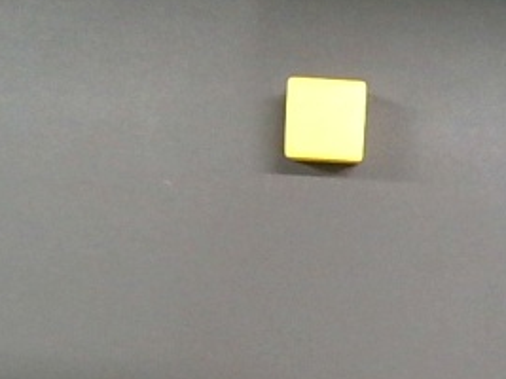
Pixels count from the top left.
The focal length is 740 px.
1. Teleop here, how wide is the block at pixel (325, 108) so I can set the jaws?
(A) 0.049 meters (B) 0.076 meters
A
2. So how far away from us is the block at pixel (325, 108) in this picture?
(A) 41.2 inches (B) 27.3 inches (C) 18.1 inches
C
